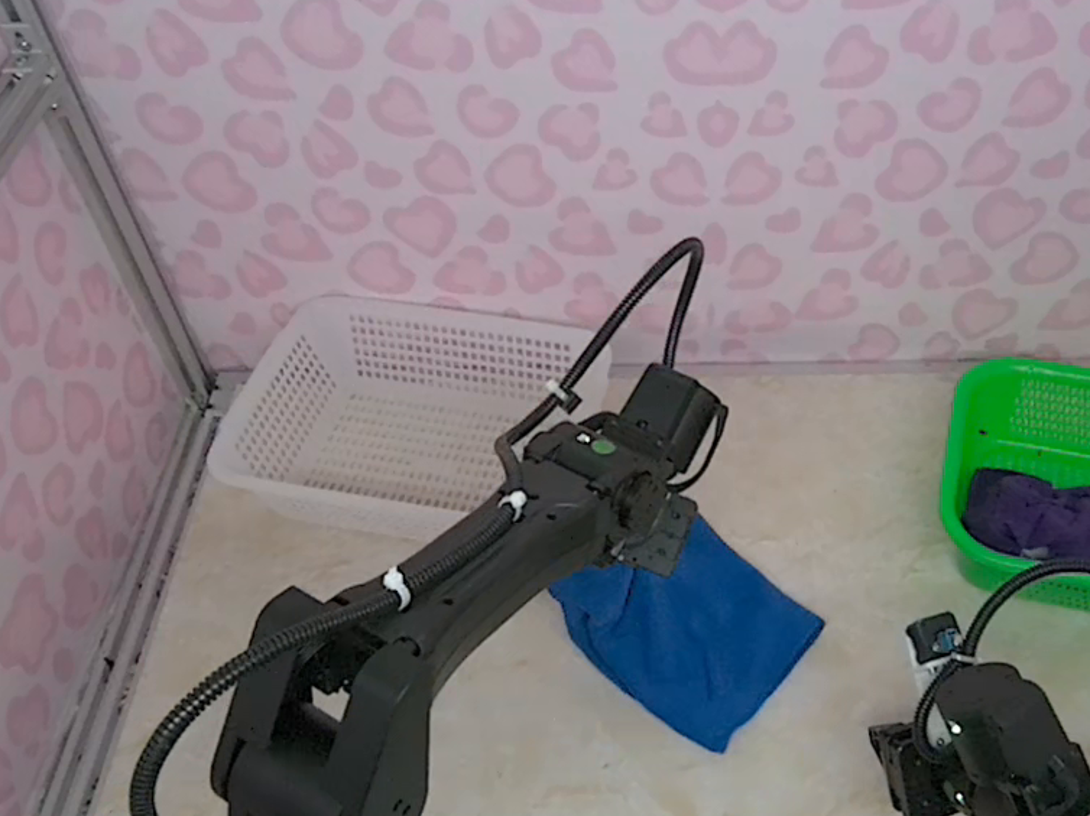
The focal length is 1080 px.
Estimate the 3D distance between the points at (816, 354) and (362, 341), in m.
0.51
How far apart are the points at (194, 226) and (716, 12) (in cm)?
57.1
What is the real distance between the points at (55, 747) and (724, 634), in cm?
62.6
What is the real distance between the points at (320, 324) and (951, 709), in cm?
78.4
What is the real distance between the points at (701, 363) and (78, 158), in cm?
66.4
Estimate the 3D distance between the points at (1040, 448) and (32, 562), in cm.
99.0
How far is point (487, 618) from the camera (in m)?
0.58
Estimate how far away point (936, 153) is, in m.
1.06
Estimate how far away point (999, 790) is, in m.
0.69
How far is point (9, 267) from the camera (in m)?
0.95
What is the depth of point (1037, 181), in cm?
108.3
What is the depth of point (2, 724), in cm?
92.7
